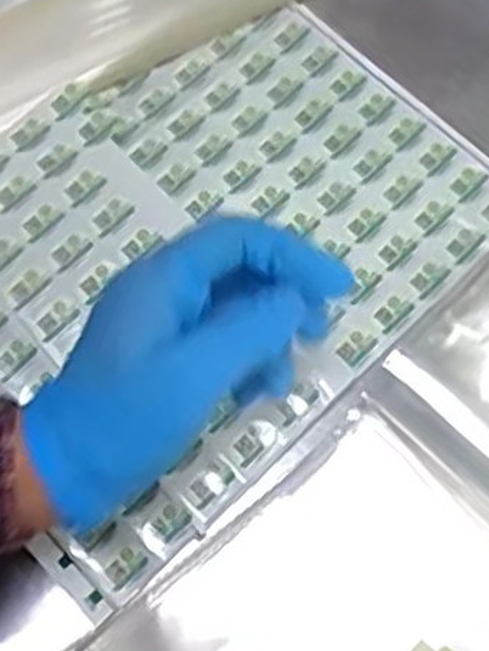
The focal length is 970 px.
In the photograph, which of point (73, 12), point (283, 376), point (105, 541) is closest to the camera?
point (283, 376)

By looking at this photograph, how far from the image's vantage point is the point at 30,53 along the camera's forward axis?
1.642ft

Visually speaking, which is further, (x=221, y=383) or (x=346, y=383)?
(x=346, y=383)

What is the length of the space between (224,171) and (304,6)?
11.7cm

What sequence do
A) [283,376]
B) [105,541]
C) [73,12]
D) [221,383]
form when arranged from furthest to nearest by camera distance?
1. [73,12]
2. [105,541]
3. [283,376]
4. [221,383]

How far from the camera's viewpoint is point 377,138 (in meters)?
0.520

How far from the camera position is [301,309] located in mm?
352

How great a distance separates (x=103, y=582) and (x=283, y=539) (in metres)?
0.082

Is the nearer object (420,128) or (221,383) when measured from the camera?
(221,383)

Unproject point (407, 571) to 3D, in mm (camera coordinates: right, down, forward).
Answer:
(71, 108, 438)

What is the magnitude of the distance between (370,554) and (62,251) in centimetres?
19.8

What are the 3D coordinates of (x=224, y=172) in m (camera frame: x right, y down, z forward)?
(-0.011, -0.080, 0.506)

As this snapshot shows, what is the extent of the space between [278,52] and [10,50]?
148mm

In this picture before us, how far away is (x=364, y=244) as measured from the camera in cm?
49.5

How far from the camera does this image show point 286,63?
1.756 feet

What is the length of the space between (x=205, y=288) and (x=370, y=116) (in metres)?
0.217

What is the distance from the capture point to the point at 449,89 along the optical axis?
0.538m

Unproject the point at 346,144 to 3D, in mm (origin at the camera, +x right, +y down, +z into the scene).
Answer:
(54, -97, 519)

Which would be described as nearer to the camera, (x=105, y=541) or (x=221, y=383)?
(x=221, y=383)

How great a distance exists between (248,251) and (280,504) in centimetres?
12.8

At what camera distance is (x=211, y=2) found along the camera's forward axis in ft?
1.752

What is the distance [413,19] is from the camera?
21.66 inches

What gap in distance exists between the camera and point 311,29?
1.781 ft
